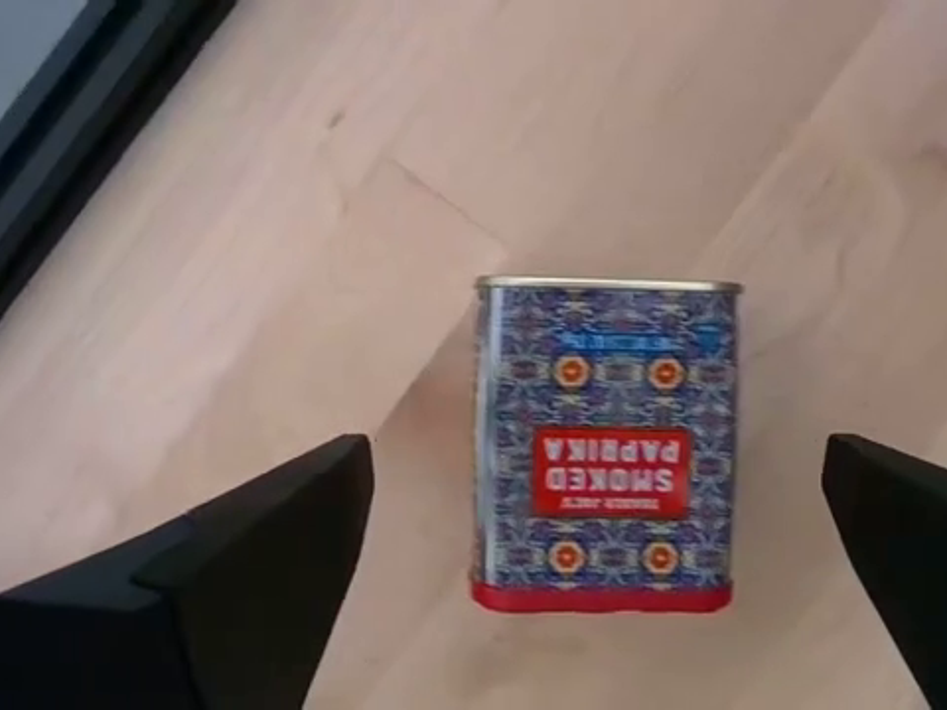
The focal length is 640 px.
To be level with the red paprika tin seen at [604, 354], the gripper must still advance 4cm.
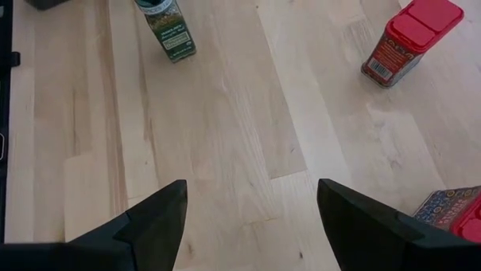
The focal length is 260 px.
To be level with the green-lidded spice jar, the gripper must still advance 26cm.
